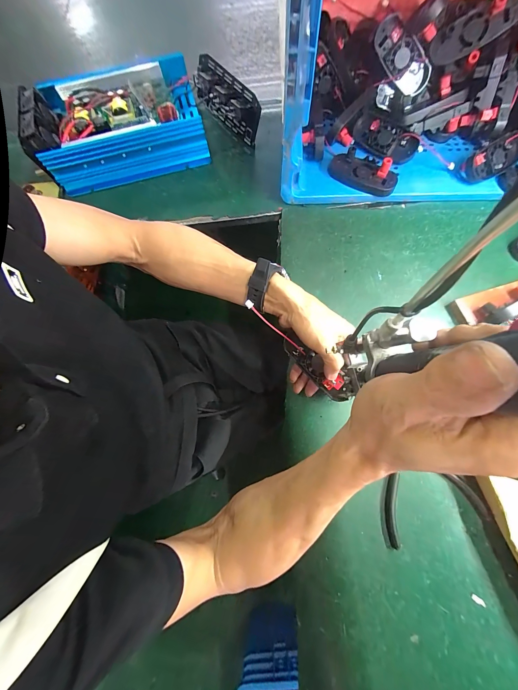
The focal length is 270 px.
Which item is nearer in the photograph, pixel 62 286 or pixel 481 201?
pixel 62 286

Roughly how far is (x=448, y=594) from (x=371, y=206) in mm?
573

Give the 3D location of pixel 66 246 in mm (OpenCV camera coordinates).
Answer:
(-240, -123, 331)

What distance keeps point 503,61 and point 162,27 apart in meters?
1.091

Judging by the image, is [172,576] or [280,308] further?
[280,308]

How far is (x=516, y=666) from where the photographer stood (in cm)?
29.2

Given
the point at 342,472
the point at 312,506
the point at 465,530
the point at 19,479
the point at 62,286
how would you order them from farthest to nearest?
the point at 465,530, the point at 62,286, the point at 312,506, the point at 342,472, the point at 19,479

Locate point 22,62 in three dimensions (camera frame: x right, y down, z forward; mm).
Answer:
(-826, -987, 926)

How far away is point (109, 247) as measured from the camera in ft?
1.183

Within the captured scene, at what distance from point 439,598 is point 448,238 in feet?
1.668

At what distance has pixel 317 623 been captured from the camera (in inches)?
12.80

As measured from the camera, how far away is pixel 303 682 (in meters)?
0.343

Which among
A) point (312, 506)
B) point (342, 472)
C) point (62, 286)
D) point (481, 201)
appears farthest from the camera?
point (481, 201)

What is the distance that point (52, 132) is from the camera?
0.494 meters

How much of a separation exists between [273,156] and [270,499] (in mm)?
601

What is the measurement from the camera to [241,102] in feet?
1.615

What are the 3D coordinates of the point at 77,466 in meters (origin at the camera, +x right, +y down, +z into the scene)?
(-0.164, 0.111, 0.241)

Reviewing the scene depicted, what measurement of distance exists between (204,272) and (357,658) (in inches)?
19.36

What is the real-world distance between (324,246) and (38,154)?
1.660 ft

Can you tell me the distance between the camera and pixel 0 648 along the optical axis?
0.145 m

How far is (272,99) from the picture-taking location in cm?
57.9

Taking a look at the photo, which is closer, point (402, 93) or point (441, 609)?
point (441, 609)

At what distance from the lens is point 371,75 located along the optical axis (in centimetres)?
49.2
